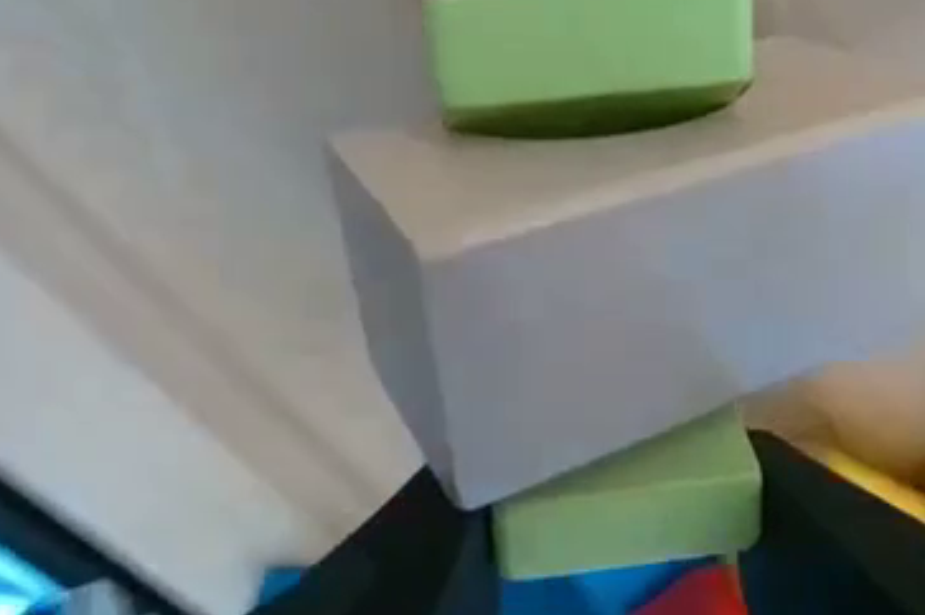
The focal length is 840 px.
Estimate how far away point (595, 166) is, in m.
0.074
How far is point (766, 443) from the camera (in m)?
0.099
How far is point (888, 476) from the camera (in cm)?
16.0
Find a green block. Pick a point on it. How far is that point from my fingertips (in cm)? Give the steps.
Where the fingertips would meet: at (626, 472), depth: about 10.9 cm
Green block: at (598, 54), depth: about 7.7 cm
Forward = object depth - fingertip depth = 7.7 - 10.9 = -3.2 cm
Right of the fingertips: about -0.6 cm
Down from the fingertips: about -4.4 cm
Total distance = sqrt(forward^2 + right^2 + down^2) = sqrt((-3.2)^2 + (-0.6)^2 + (-4.4)^2) = 5.5 cm
